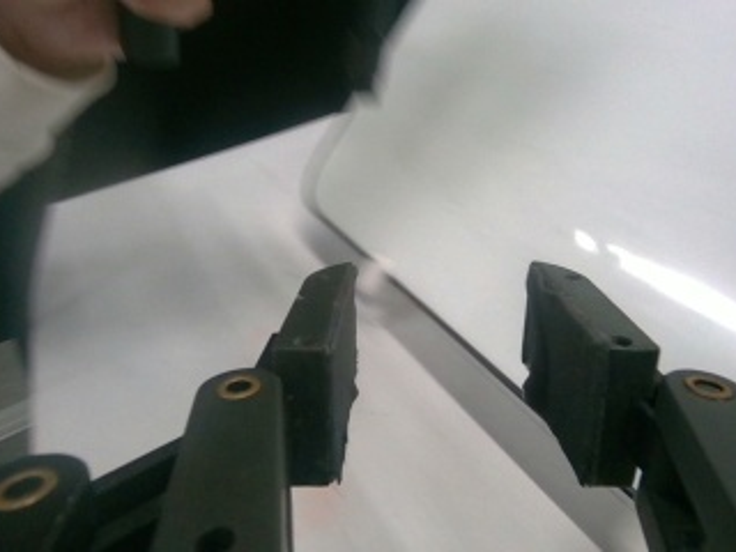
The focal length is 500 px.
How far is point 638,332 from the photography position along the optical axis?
74 millimetres

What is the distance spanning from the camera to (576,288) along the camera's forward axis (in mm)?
89

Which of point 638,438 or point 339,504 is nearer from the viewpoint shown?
point 638,438

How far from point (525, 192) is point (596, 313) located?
0.149 meters

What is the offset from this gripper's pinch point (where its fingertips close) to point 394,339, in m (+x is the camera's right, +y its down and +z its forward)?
(-0.001, 0.028, 0.158)

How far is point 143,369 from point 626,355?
0.895 ft

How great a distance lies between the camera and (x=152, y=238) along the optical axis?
0.401 metres

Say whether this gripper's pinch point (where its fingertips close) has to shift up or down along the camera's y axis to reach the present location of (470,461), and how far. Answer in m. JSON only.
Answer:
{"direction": "down", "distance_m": 0.071}

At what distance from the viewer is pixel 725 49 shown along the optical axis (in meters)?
0.176

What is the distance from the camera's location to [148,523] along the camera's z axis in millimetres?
62

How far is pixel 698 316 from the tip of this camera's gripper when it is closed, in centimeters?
10.2

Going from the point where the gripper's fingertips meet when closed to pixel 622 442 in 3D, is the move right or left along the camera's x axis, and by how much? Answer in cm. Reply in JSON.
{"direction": "right", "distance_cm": 2.3}

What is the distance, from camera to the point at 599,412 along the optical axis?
0.238 ft

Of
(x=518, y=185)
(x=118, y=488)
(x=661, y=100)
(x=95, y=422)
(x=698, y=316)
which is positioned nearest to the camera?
(x=118, y=488)

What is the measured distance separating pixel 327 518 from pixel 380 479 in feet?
0.084

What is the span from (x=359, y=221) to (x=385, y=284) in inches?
2.03

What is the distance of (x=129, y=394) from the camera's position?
27.1 cm

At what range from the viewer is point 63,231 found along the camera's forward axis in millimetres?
432

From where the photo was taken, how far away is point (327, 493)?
20.7 cm

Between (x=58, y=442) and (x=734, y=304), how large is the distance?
0.295m

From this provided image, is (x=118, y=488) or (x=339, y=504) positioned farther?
(x=339, y=504)

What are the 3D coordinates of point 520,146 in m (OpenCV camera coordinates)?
(0.071, -0.061, 0.228)

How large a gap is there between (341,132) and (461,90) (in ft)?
0.326

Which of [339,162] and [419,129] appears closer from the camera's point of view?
[419,129]

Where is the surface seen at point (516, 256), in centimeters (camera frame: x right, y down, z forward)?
(6.4, -0.8, 21.1)

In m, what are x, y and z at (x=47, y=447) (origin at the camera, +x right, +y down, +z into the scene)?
(-0.156, 0.083, 0.252)

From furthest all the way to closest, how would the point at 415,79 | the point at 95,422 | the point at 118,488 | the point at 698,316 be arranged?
the point at 415,79
the point at 95,422
the point at 698,316
the point at 118,488
